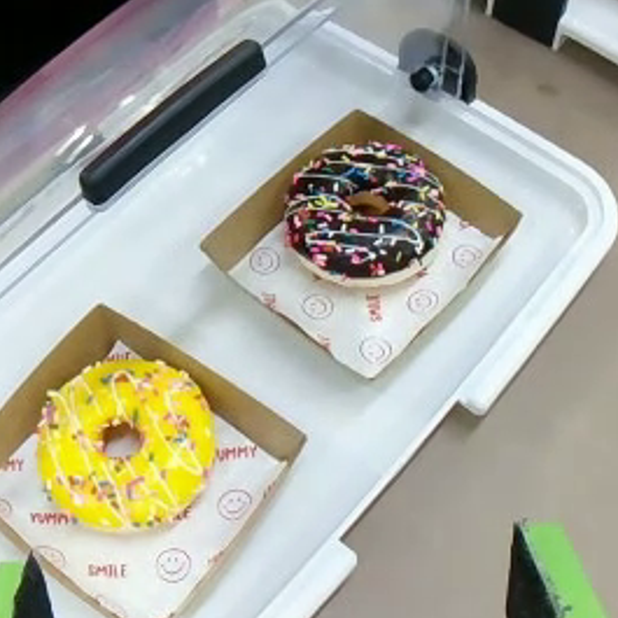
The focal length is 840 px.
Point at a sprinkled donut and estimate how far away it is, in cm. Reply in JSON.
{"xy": [362, 213], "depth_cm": 47.3}
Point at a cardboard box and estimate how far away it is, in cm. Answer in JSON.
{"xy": [103, 329], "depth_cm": 46.2}
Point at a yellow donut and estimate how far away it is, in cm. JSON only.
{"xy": [145, 399], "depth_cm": 42.9}
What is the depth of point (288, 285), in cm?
48.7
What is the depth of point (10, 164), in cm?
33.2
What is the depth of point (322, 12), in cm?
37.2
